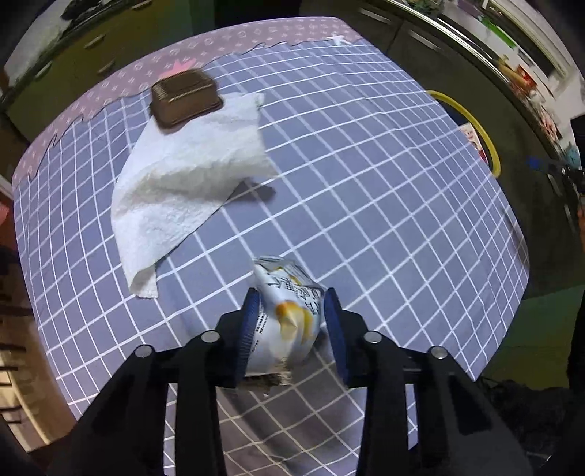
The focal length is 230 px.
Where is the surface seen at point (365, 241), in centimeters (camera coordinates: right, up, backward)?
(5.7, -0.2, -16.4)

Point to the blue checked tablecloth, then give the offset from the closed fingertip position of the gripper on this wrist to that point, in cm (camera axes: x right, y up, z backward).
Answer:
[366, 183], offset (6.5, 8.2, -4.9)

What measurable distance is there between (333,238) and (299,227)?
2.6 cm

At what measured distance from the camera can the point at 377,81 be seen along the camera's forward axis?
23.8 cm

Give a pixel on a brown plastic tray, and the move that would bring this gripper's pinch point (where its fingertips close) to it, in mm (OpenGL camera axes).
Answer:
(185, 99), offset (-94, 160, -27)

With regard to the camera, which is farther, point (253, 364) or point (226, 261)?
point (226, 261)

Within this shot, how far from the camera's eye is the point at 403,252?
6.53 inches

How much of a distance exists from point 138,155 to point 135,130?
5.1 centimetres

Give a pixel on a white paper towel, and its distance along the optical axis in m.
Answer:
[190, 183], 0.138 m

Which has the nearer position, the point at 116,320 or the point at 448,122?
the point at 116,320

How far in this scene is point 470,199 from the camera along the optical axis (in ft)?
0.644

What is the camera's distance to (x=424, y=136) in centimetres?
21.4

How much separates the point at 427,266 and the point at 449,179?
114 mm

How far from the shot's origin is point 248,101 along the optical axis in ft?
0.627

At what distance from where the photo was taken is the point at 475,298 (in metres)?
0.161

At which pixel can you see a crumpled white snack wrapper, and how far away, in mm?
(289, 322), 99 mm

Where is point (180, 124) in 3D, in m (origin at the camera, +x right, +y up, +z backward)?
(-0.103, 0.107, -0.172)

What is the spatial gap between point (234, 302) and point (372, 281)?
0.325ft

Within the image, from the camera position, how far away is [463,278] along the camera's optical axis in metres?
0.165

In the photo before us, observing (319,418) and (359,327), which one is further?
(319,418)

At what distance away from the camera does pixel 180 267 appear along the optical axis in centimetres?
14.3
